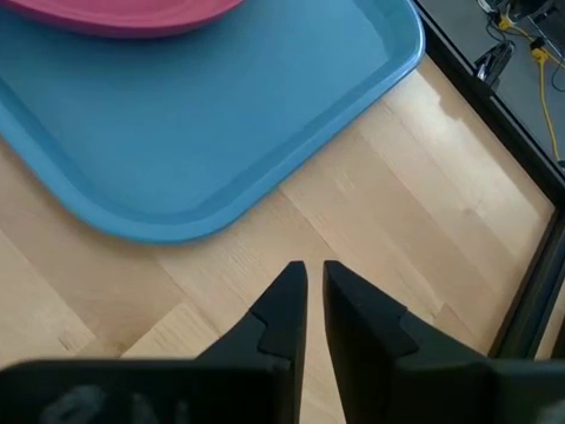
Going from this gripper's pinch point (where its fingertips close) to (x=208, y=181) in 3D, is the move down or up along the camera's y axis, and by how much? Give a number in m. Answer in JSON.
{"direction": "up", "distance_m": 0.036}

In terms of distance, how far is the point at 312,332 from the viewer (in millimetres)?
223

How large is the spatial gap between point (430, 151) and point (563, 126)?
228.5 centimetres

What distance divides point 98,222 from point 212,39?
0.523 ft

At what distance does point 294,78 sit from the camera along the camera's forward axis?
28.9cm

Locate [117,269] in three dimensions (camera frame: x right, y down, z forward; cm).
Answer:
(-8.5, 2.9, 19.5)

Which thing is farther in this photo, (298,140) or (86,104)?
(298,140)

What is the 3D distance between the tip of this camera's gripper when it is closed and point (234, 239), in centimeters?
12.5

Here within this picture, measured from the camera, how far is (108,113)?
8.72 inches

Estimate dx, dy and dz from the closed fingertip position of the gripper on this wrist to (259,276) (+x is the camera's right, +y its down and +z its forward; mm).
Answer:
(-24, 19, 115)

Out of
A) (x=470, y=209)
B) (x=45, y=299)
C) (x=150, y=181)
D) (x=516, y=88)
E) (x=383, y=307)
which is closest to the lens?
(x=383, y=307)

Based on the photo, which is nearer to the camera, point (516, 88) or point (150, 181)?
point (150, 181)

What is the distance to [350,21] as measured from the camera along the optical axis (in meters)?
0.342

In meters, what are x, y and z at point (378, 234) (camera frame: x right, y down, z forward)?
(0.068, 0.016, 0.270)

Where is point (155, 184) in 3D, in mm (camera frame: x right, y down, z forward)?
(-72, -16, 217)

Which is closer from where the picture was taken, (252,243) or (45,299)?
(45,299)

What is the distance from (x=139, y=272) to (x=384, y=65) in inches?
10.43

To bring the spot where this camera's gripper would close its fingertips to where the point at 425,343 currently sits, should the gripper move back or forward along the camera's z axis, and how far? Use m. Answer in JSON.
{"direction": "back", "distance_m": 0.048}

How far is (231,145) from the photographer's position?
0.245m

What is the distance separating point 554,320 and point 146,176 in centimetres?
34.3

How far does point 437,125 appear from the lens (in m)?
0.344

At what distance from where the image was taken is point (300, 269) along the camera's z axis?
9.9cm

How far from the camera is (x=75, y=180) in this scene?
0.629 feet

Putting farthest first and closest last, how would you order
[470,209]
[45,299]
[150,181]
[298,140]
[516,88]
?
[516,88]
[470,209]
[298,140]
[150,181]
[45,299]

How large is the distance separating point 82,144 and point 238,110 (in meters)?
0.099

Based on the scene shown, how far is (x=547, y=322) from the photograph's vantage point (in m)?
0.294

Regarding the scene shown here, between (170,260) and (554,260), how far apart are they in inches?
12.43
